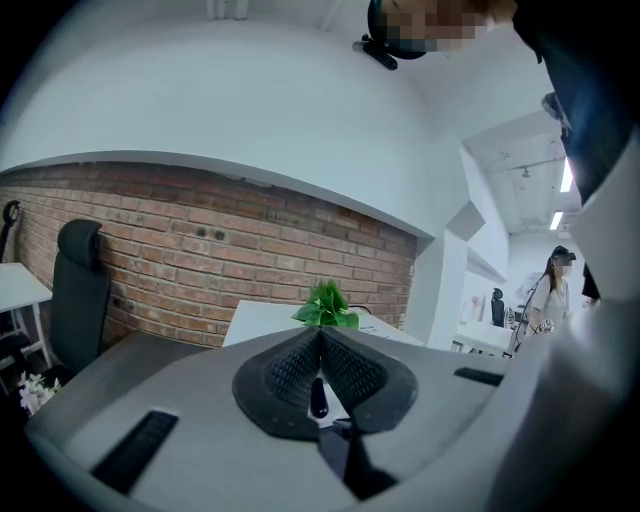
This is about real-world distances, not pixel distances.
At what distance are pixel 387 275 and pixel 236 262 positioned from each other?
28.88 inches

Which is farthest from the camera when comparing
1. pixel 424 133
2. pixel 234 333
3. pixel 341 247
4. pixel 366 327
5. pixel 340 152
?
pixel 424 133

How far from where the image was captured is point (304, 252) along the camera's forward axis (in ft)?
1.996

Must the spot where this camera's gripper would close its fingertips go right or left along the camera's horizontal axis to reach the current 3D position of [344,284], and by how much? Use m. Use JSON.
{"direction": "right", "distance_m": 0.107}

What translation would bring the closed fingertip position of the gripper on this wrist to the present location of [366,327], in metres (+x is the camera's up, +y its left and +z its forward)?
(-0.139, -0.116, 0.255)

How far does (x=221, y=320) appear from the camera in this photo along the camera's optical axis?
0.482 meters

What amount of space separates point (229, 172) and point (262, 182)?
127 millimetres

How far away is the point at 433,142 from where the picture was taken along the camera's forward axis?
77.2 centimetres

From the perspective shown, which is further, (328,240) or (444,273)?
(444,273)

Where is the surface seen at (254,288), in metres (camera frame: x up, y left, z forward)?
(-0.128, 0.244, 0.533)

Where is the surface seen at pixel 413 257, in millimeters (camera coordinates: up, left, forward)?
(-19, -600, 873)

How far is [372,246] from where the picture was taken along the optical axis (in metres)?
0.741

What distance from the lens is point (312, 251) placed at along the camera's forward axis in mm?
622

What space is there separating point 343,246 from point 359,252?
9.4cm

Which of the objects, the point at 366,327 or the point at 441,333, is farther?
the point at 441,333

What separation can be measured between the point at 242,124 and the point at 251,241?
16.65 inches

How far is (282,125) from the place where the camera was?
43.8 centimetres

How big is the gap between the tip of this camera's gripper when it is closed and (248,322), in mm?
255

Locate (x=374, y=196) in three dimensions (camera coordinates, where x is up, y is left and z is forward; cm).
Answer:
(24.1, -22.8, 58.1)

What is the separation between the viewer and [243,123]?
38.8 cm

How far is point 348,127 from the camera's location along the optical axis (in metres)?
0.543

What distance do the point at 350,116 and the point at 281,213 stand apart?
22.27 inches

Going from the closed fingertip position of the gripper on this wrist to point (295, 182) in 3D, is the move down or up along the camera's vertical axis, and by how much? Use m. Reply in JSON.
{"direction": "up", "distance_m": 0.301}

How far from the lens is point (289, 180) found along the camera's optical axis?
474 mm

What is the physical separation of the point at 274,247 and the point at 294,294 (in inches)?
8.00

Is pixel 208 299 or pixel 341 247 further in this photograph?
pixel 341 247

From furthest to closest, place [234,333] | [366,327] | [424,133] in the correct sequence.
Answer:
1. [424,133]
2. [366,327]
3. [234,333]
